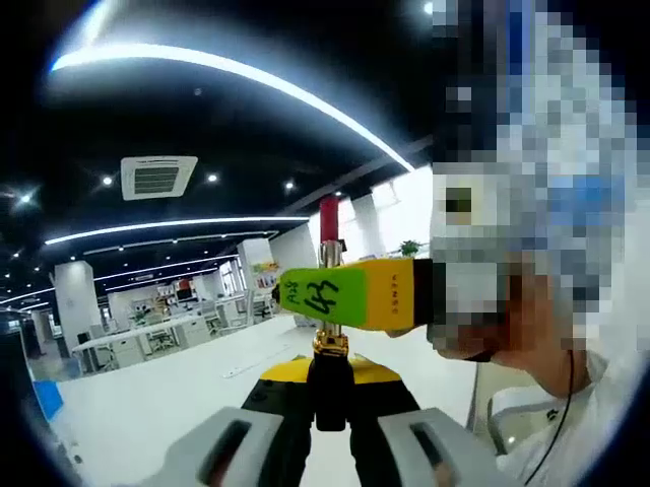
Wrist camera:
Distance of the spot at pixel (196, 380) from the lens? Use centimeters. approximately 48.1cm
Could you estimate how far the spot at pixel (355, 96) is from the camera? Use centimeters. approximately 220.9cm
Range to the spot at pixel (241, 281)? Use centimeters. approximately 541.9cm
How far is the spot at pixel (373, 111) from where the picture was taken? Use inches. approximately 100.7in
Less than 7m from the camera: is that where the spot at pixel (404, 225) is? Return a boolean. true
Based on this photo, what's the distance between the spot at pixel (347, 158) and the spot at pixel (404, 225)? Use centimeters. approximately 196.1cm
